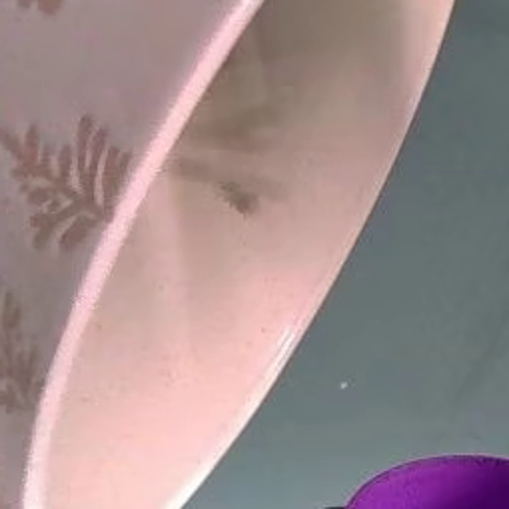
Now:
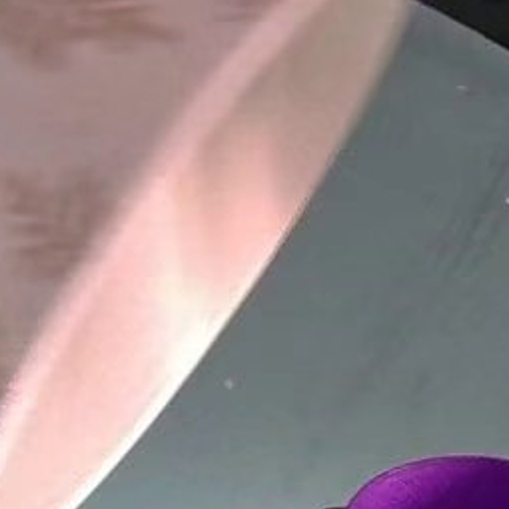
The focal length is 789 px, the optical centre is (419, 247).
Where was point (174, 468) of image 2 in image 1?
[297, 471]
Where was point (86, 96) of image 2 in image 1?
[87, 36]
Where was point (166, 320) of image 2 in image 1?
[252, 313]
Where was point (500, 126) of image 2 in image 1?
out of view
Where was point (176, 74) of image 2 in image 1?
out of view
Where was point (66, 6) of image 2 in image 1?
out of view
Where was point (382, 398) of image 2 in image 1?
[497, 387]
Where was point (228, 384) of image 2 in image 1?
[342, 385]
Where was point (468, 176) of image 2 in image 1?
out of view
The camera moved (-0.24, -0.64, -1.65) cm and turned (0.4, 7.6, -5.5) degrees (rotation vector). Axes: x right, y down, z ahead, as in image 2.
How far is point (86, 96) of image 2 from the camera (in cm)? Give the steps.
Match in image 1: (87, 36)
Lens distortion: small
With the camera's turn undone = (87, 36) rotated by (-0.4, -7.6, 5.5) degrees = (-20, -10)
Disparity in x = -20 − 86 = -106 px
Pixels from centre = -20 − 419 = -439 px
Depth = (focal length × move right − pixels from centre × move ahead) / disparity = (789 × (-0.24) − (-439) × (-1.65)) / (-106) = (-189.36 − 724.35) / (-106) = -913.71 / (-106) = 8.6 cm
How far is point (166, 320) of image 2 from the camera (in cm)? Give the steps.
Match in image 1: (252, 313)
Lens distortion: small
With the camera's turn undone = (252, 313) rotated by (-0.4, -7.6, 5.5) degrees = (133, 299)
Disparity in x = 133 − 166 = -33 px
Pixels from centre = 133 − 419 = -286 px
Depth = (focal length × move right − pixels from centre × move ahead) / disparity = (789 × (-0.24) − (-286) × (-1.65)) / (-33) = (-189.36 − 471.9) / (-33) = -661.26 / (-33) = 20.0 cm
